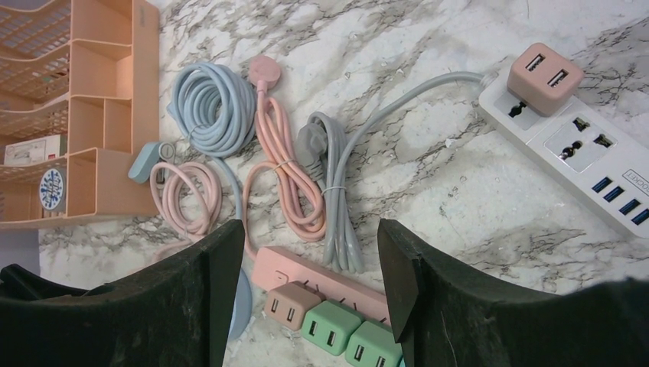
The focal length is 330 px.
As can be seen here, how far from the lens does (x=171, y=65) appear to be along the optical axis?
0.49m

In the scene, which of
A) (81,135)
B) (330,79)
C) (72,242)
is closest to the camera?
(330,79)

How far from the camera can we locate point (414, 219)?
0.32 m

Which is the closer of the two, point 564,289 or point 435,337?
point 435,337

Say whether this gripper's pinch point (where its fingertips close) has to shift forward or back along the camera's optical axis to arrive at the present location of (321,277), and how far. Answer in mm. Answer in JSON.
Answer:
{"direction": "forward", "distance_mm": 180}

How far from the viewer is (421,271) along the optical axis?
0.09 metres

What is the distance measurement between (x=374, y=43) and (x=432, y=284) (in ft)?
1.07

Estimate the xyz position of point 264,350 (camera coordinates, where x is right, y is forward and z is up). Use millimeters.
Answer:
(-73, 382, -191)

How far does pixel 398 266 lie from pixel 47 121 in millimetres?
632

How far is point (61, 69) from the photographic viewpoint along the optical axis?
55.0 cm

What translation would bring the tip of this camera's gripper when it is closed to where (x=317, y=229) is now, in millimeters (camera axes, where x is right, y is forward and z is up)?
(-3, 202, -28)

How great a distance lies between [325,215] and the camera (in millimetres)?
346

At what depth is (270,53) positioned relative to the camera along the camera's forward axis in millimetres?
414

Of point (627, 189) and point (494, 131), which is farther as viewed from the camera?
point (494, 131)

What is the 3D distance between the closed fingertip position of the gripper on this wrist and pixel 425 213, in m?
0.20

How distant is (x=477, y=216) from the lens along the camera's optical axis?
11.78 inches

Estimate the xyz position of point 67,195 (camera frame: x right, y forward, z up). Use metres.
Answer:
(-0.335, 0.423, -0.012)

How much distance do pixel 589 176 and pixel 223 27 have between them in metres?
0.45

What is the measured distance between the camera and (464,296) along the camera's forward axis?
0.06m

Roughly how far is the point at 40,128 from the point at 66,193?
0.729ft

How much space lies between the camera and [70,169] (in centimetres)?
42.9

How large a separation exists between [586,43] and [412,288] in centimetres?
30.2

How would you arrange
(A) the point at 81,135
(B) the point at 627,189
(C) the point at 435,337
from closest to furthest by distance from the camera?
(C) the point at 435,337
(B) the point at 627,189
(A) the point at 81,135

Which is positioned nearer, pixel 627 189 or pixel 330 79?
pixel 627 189

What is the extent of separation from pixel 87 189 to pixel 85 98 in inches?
4.84

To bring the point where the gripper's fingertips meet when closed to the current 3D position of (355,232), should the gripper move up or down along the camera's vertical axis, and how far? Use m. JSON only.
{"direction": "down", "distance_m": 0.031}

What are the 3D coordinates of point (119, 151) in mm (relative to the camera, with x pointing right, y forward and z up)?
(-284, 450, 47)
